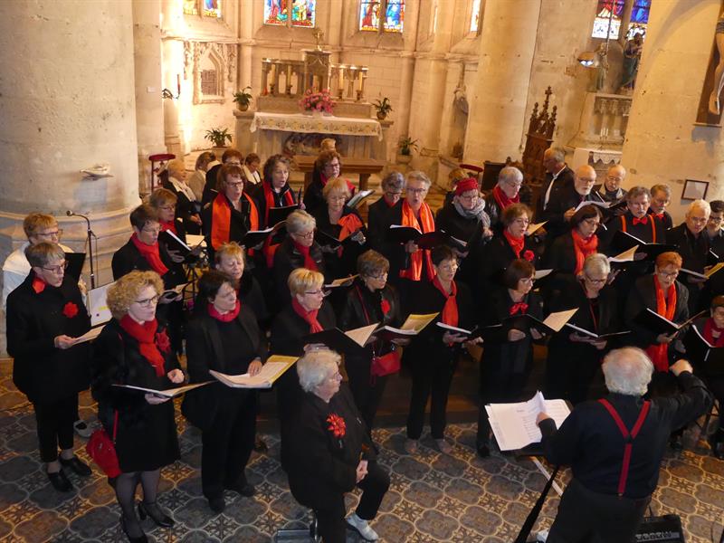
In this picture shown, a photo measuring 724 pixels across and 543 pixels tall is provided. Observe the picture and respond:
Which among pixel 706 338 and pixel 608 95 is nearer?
pixel 706 338

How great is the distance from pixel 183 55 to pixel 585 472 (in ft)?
51.1

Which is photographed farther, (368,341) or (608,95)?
(608,95)

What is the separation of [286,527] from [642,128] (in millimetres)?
6134

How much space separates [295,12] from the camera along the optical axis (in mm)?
18625

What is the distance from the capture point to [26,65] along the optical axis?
5414 millimetres

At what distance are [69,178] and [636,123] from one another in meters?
6.21

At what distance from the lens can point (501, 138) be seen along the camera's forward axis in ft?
36.9

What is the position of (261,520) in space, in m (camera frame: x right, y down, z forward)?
(-0.65, 1.60, 4.32)

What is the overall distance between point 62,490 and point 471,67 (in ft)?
41.7

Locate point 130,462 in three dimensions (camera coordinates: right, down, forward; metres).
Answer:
(-1.26, 1.04, 3.66)

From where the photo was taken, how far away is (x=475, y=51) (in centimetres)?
1469

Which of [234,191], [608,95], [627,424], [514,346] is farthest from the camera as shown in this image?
[608,95]

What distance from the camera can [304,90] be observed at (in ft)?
50.2

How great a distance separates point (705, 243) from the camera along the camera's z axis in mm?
6145

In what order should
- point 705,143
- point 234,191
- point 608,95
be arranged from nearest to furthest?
1. point 234,191
2. point 705,143
3. point 608,95

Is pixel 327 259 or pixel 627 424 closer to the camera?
pixel 627 424

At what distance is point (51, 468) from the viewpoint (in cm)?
442

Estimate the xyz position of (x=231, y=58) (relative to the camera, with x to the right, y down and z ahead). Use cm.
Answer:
(-356, -581, 1831)

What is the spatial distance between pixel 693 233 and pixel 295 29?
48.8ft

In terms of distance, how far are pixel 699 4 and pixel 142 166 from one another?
29.4 ft

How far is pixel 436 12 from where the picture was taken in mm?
16750

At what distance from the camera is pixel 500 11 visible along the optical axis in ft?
35.0
